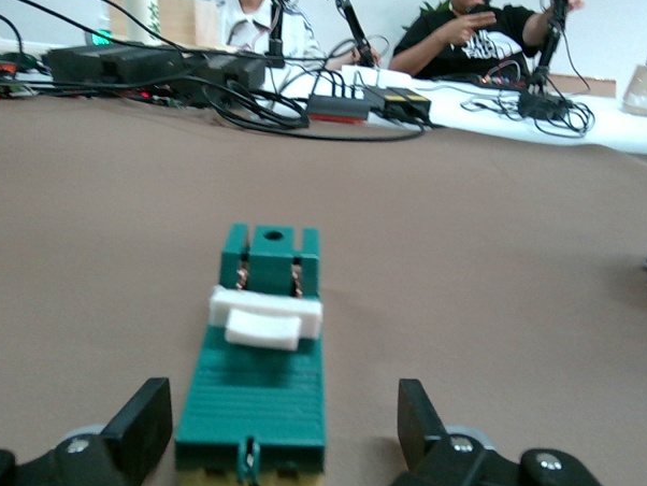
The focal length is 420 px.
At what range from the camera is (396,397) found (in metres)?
0.169

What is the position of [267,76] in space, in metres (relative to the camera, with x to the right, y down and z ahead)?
(-0.114, -0.333, 0.841)

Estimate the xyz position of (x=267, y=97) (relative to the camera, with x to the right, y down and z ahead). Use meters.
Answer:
(-0.082, -0.212, 0.609)

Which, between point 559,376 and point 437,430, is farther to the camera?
point 559,376

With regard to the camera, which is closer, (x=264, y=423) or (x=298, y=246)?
(x=264, y=423)

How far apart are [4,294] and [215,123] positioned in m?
0.371

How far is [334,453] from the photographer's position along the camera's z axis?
14.4 cm

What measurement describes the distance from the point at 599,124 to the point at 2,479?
0.953 metres

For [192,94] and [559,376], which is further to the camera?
[192,94]

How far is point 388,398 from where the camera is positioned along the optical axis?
0.552 feet

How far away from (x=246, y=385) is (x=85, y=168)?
31.1 centimetres

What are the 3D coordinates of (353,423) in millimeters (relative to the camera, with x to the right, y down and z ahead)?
(11, 68, 156)

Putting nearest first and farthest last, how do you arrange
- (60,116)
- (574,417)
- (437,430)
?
(437,430)
(574,417)
(60,116)

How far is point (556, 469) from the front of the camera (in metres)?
0.095

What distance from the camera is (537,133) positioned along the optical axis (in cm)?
65.1

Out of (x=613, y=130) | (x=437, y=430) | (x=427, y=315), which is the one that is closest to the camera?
(x=437, y=430)

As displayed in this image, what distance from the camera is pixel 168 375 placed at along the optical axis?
6.62 inches

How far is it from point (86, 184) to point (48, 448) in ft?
0.801

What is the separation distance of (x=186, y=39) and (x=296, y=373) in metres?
1.090

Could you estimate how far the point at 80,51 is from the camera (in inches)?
25.05

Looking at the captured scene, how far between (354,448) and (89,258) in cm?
18.3

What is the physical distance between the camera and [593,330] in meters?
0.220

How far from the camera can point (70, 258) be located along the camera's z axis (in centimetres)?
23.5
